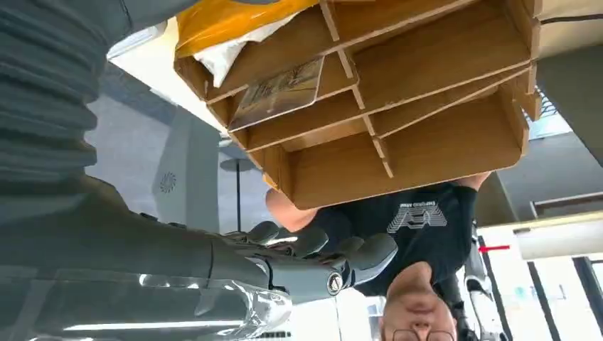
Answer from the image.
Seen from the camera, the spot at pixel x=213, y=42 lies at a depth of 188mm.
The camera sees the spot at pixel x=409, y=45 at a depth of 220mm.
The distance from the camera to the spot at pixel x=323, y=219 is 746mm.
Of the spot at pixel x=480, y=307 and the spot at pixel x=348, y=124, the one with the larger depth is the spot at pixel x=480, y=307.
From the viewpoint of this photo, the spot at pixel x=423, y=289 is 758mm away.
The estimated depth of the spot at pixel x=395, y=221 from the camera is 814mm.
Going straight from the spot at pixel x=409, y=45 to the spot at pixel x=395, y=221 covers 656mm.
